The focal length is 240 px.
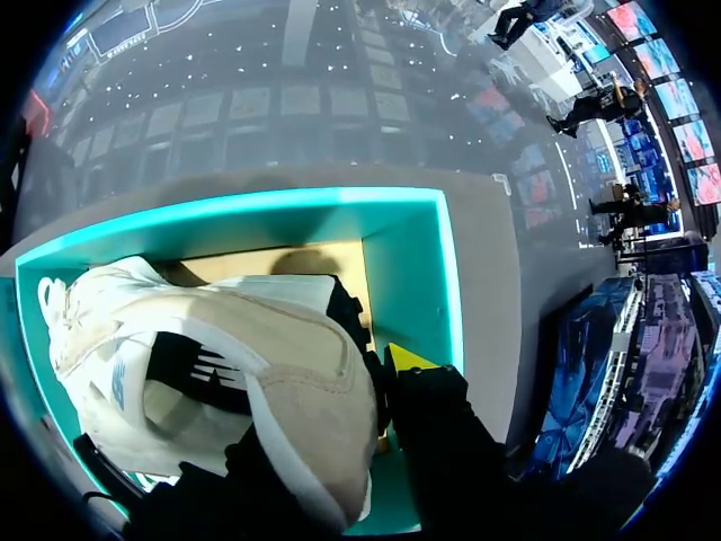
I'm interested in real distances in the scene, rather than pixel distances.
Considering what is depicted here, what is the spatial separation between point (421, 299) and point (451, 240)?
4.5 centimetres

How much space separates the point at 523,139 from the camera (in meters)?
0.404

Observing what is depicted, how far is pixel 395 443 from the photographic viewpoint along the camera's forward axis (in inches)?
9.50

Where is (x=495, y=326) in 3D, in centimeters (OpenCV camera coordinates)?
(20.3, 10.4, 32.7)

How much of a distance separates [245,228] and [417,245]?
0.348ft

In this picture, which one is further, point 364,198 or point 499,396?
point 499,396

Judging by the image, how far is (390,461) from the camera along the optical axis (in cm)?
22.3

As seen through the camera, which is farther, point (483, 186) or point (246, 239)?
point (483, 186)

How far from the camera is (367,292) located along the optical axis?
25.3 centimetres

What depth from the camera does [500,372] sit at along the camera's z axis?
33.1 cm

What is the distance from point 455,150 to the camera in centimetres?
32.1

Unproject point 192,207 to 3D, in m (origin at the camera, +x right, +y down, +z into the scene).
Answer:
(-0.078, -0.023, 0.085)

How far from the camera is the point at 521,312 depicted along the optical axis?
1.164ft

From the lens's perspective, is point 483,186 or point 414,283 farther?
point 483,186

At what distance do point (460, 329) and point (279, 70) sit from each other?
1.194 feet

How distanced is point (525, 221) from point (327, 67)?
0.431 meters

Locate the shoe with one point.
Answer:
(227,361)

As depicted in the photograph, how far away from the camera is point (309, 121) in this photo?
0.816 feet
